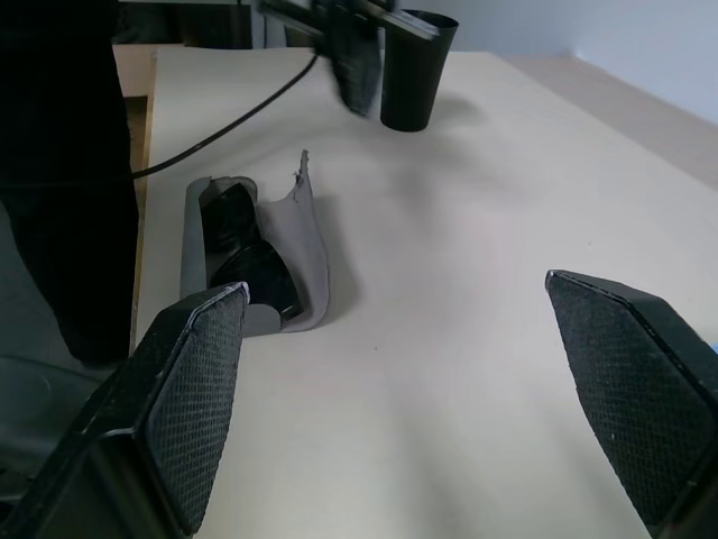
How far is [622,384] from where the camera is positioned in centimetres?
7.4

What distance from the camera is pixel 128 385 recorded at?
2.42 inches

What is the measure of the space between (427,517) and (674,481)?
0.547 ft

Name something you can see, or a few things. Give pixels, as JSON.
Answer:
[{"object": "case", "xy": [306, 240]}, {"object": "black cup", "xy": [415, 70]}]

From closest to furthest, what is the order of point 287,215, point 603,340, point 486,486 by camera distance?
point 603,340
point 486,486
point 287,215

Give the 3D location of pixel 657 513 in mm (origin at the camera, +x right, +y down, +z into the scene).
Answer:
(46, 36, 65)

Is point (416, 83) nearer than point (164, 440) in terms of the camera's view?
No

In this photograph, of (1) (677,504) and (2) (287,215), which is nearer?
(1) (677,504)

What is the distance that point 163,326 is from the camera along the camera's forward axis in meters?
0.073

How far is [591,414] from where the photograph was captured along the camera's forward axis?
84mm

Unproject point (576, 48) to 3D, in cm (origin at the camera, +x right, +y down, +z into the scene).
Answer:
(41.3, -41.0, 80.0)

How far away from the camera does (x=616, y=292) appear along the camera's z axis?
79 mm

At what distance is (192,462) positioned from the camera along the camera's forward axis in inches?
2.66

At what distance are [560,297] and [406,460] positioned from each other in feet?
0.523

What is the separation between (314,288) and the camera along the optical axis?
12.16 inches

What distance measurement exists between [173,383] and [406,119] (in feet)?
1.619

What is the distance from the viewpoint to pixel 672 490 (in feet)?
0.206
